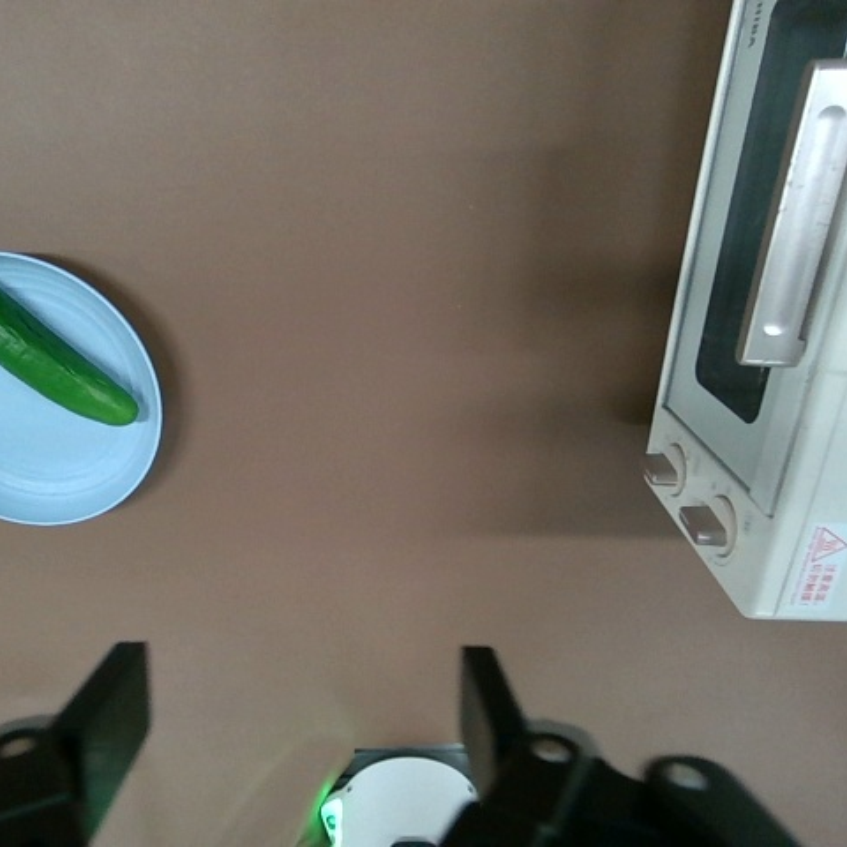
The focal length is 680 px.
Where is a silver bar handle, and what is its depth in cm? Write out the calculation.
Position in the image: (837, 89)
Endpoints: (776, 202), (832, 218)
Apparent span = sqrt((832 - 776)**2 + (218 - 202)**2) = 58 px
True span ~ 2.5 cm
Distance from the camera = focal length * true span / apparent span = 680 * 2.5 / 58 = 29.3 cm
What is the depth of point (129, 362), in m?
0.526
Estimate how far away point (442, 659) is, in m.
0.646
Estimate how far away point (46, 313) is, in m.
0.515
